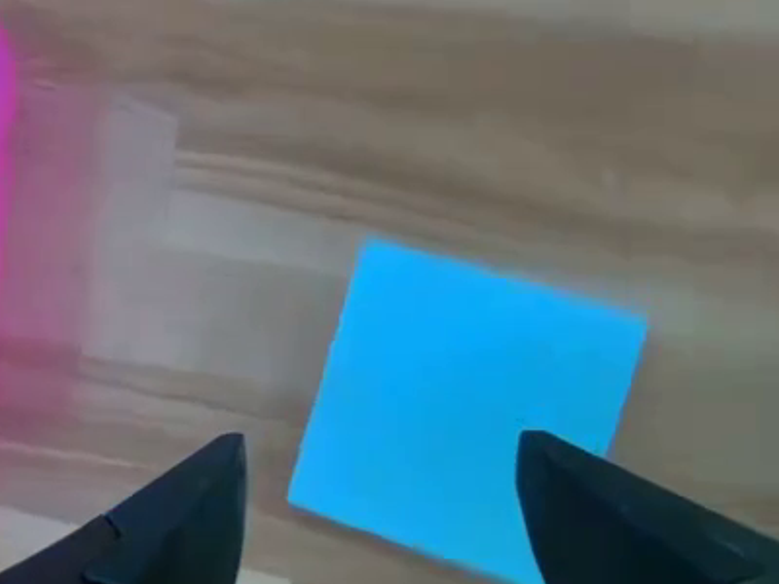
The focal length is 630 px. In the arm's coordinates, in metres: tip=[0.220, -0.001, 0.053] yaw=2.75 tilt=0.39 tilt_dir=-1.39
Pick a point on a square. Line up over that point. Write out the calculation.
Square: at (478, 357)
Spot straight below the gripper: (417, 412)
Error right in the image ≈ 0.016 m
Error up in the image ≈ 0.015 m
Image right, in the arm's axes = (cos(yaw), sin(yaw)) = (cos(2.75), sin(2.75)) = (-0.924, 0.382)
Image up, in the arm's axes = (-sin(yaw), cos(yaw)) = (-0.382, -0.924)
Move = error right · image right + error up · image up = 0.016 · (-0.924, 0.382) + 0.015 · (-0.382, -0.924) = (-0.021, -0.008) m
Goal = tip + move = (0.220, -0.001) + (-0.021, -0.008) = (0.199, -0.009) m
Length of the move = √((-0.021)² + (-0.008)²) = 0.022 m
Lined up to begin with (within 0.02 m)? 0.022 ≥ 0.02, so no
